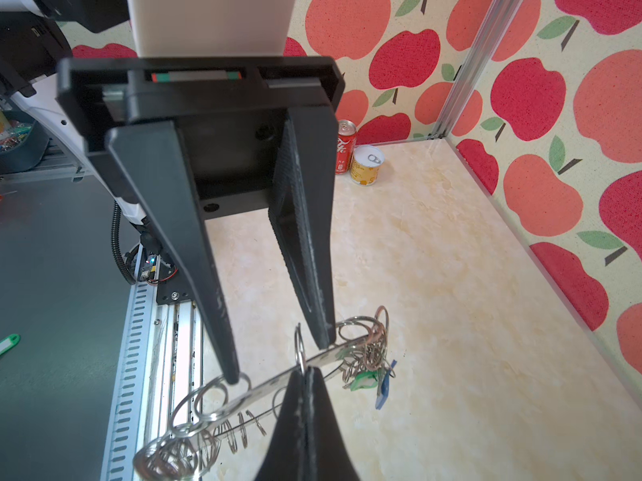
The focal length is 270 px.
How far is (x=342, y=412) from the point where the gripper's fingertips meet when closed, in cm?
40.1

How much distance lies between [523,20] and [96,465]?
42.74 inches

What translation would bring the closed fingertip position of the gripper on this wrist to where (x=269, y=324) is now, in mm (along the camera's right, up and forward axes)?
(-89, -96, 397)

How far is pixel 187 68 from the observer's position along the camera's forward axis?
0.09 m

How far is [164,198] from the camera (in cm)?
7.7

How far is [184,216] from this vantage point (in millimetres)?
79

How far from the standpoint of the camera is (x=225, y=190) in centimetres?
12.6

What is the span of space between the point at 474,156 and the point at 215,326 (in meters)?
0.88

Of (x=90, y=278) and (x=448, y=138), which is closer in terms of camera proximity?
(x=90, y=278)

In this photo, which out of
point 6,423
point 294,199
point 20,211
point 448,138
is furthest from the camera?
point 448,138

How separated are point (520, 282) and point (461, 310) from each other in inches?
6.19

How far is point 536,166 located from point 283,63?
28.60 inches

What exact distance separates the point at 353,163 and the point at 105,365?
62.2 centimetres

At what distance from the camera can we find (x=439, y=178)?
2.422ft

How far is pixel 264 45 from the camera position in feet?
0.35

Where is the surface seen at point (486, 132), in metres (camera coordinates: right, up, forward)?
(0.438, 0.271, 0.738)

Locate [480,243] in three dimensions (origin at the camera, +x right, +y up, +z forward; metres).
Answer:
(0.361, -0.004, 0.638)

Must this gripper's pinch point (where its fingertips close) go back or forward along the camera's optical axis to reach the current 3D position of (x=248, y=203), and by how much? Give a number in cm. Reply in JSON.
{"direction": "forward", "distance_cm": 4.3}

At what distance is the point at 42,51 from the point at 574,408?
878 mm

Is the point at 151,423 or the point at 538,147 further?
the point at 538,147

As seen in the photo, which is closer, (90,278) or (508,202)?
(90,278)

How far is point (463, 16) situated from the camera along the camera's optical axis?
62.4 cm

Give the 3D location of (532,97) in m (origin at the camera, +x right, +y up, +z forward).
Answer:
(0.464, 0.298, 0.612)

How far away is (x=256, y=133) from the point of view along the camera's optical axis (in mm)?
103

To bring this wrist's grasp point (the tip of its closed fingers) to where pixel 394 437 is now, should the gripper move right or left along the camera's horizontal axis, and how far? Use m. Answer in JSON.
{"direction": "right", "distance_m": 0.117}

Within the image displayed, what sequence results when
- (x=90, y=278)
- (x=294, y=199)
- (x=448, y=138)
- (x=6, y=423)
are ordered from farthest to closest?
(x=448, y=138), (x=90, y=278), (x=6, y=423), (x=294, y=199)

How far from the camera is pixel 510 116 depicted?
0.67 metres
